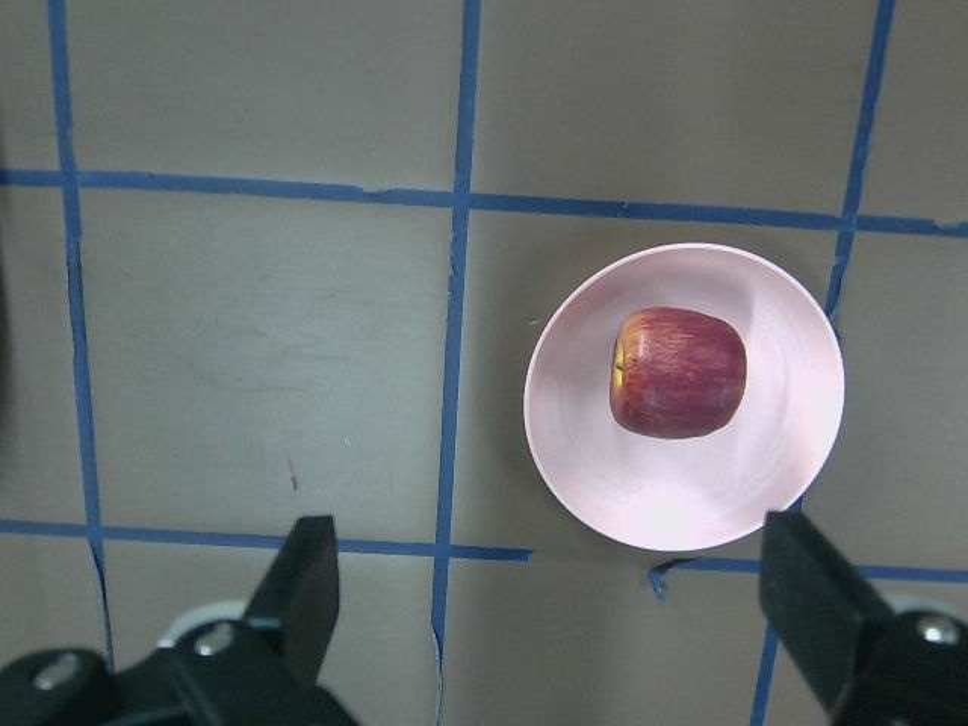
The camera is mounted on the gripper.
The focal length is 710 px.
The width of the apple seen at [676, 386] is 70 mm.
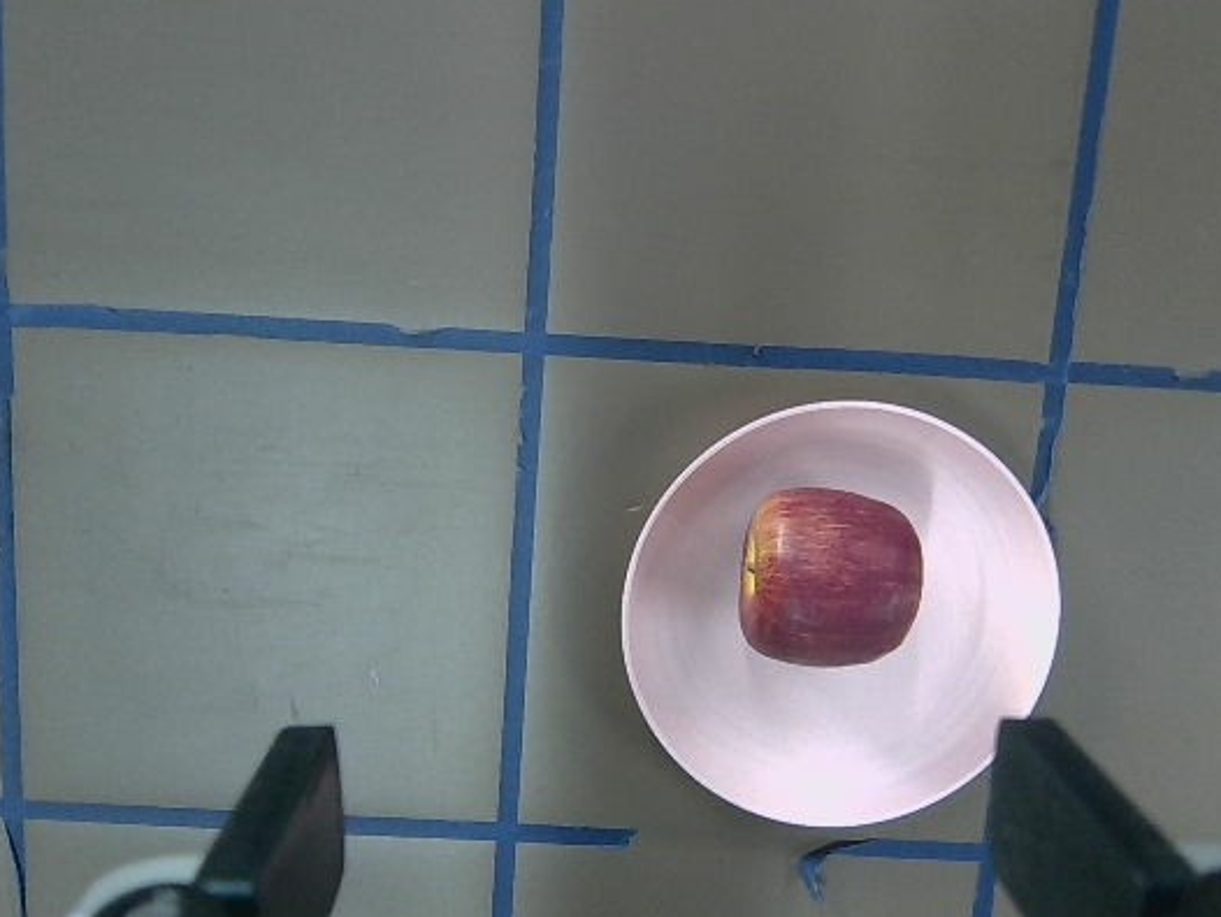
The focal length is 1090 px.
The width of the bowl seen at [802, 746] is 195 mm.
